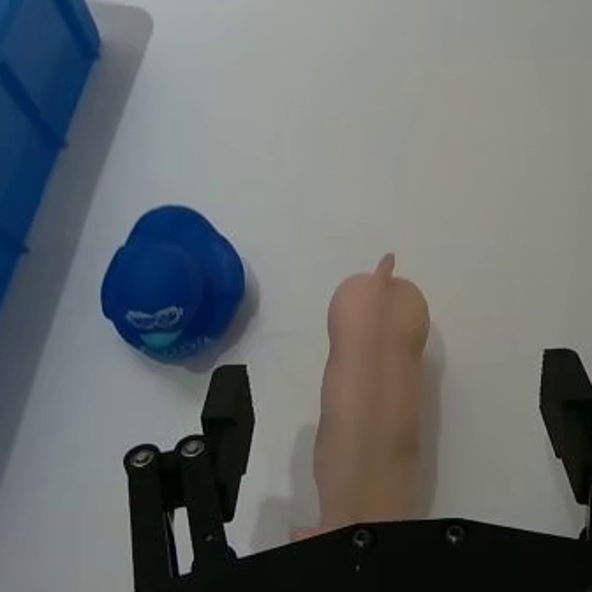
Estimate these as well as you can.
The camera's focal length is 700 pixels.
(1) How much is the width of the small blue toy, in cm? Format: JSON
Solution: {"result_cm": 4.2}
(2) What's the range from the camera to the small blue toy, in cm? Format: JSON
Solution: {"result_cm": 20.6}
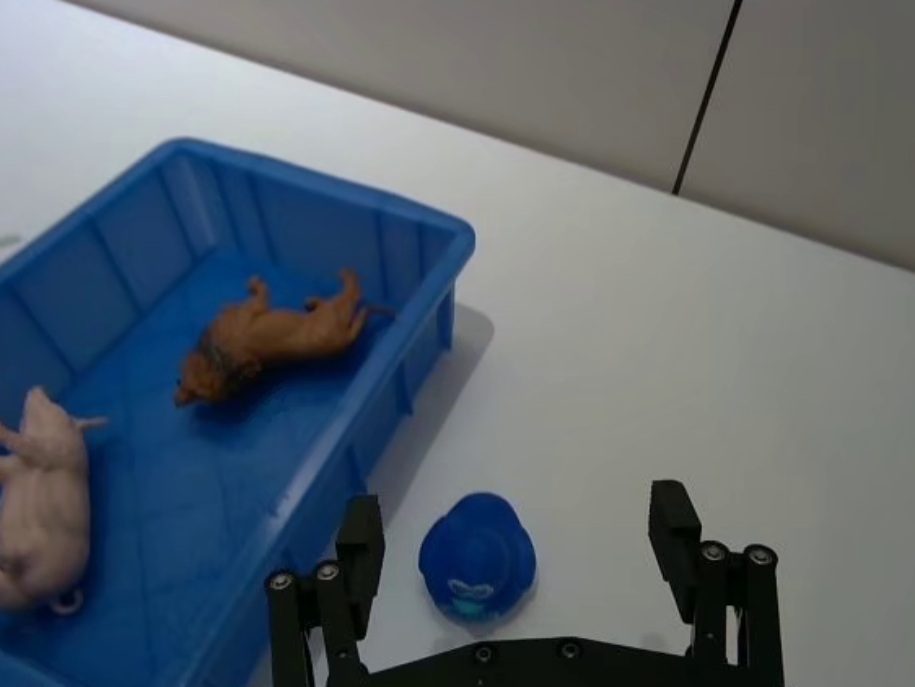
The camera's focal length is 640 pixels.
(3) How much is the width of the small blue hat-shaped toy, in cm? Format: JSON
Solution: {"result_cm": 4.5}
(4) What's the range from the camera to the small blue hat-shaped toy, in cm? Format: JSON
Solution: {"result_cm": 23.8}
